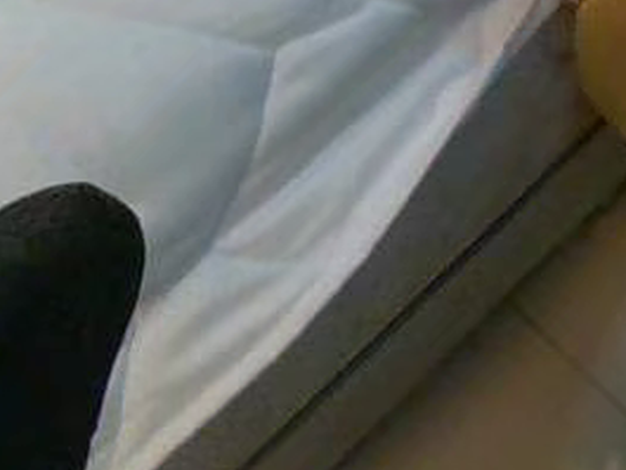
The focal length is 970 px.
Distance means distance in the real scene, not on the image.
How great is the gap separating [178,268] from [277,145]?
5.5cm

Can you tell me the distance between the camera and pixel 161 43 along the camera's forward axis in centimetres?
31.7

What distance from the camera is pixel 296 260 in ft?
1.189

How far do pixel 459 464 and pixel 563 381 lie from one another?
0.371 ft

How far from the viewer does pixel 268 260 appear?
1.178 feet

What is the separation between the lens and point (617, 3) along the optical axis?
14.42 inches

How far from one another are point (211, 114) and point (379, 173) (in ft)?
0.242

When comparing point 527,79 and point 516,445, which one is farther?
point 516,445

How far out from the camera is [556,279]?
2.802 ft

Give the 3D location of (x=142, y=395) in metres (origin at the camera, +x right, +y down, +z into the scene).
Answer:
(-0.060, 0.057, 0.356)

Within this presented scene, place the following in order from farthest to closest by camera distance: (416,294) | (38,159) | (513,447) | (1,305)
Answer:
(513,447) → (416,294) → (38,159) → (1,305)

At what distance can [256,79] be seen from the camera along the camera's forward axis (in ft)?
1.078

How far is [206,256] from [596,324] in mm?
573

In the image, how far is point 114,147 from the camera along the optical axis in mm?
317

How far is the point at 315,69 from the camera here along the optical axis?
0.337 metres

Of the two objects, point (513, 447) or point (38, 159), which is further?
point (513, 447)

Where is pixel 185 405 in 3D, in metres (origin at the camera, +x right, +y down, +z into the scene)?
(-0.046, 0.062, 0.361)

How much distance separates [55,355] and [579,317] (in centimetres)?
80.5

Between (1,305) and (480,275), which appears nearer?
(1,305)

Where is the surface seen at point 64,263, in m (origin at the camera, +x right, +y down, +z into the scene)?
(-0.022, 0.003, 0.088)

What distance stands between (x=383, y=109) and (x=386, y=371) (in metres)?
0.323

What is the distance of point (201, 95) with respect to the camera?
0.323 m

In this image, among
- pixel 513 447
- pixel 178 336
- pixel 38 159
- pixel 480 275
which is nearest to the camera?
pixel 38 159
